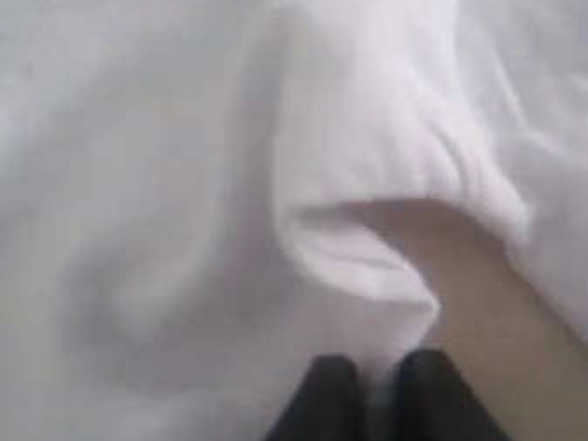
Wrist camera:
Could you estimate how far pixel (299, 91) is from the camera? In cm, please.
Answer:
13.1
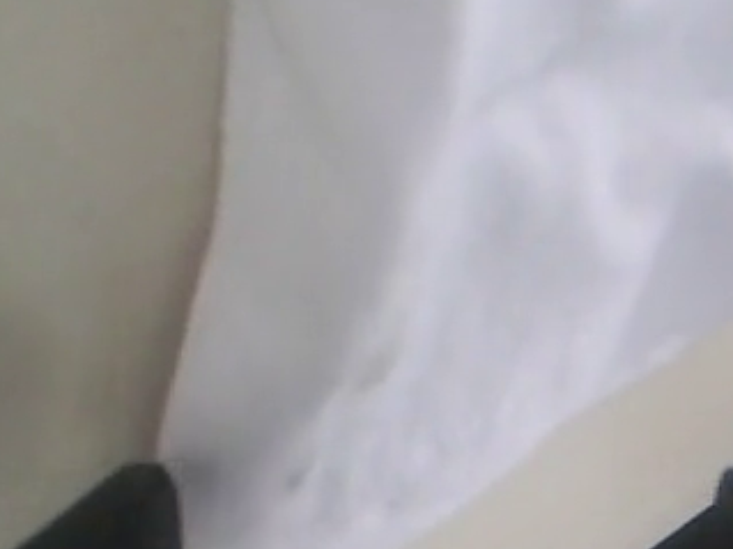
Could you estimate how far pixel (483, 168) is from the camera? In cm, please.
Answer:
13.3
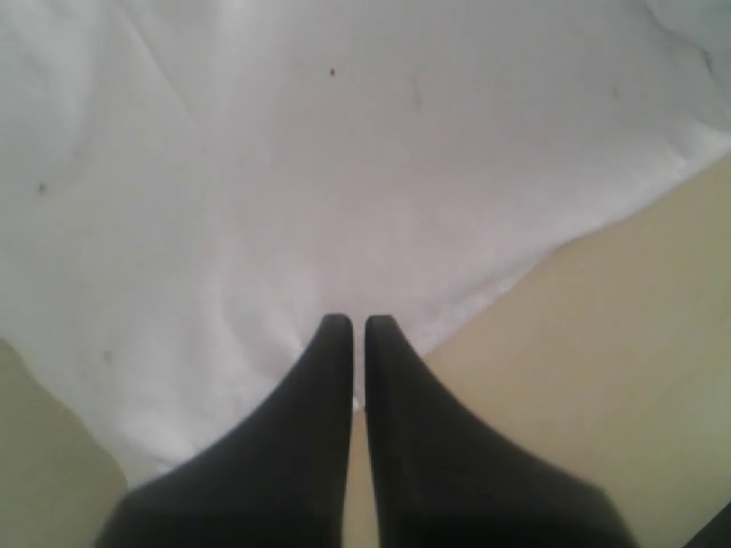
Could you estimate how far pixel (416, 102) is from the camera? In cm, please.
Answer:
26.9
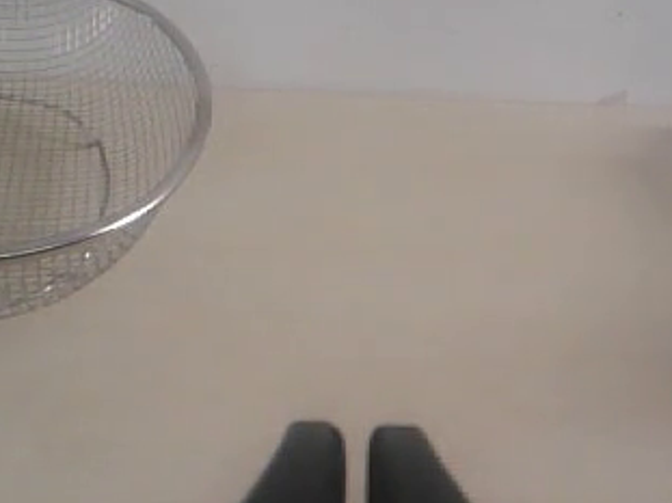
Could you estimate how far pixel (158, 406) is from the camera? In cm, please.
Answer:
42.9
